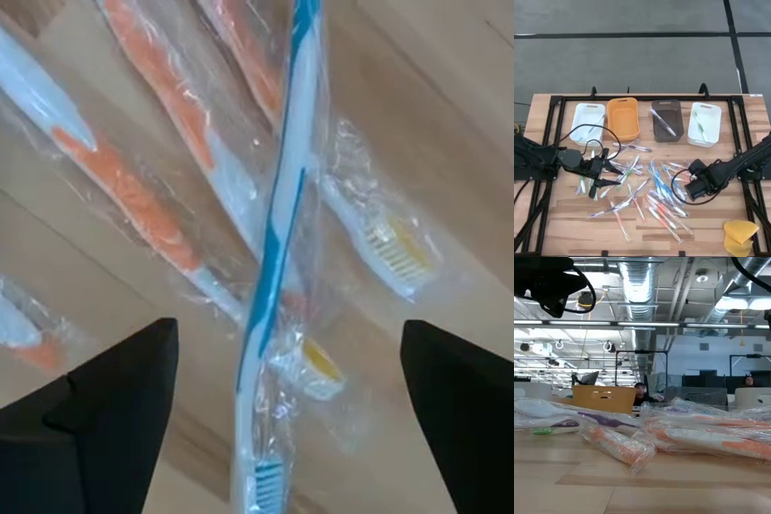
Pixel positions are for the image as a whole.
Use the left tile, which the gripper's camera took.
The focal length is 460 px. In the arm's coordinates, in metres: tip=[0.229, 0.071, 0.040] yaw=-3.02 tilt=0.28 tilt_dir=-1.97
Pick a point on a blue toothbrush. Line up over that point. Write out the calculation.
Blue toothbrush: at (274, 257)
Spot straight below the gripper: (266, 306)
Offset right in the image ≈ 0.003 m
Offset up in the image ≈ 0.015 m
Image right, in the arm's axes = (cos(yaw), sin(yaw)) = (cos(-3.02), sin(-3.02)) = (-0.993, -0.121)
Image up, in the arm's axes = (-sin(yaw), cos(yaw)) = (0.121, -0.993)
Move = offset right × image right + offset up × image up = 0.003 × (-0.993, -0.121) + 0.015 × (0.121, -0.993) = (-0.001, -0.015) m
Target = tip + move = (0.229, 0.071) + (-0.001, -0.015) = (0.228, 0.056) m
Length of the move = √((-0.001)² + (-0.015)²) = 0.015 m
Lined up before the move (within 0.02 m)? 0.015 < 0.02, so yes
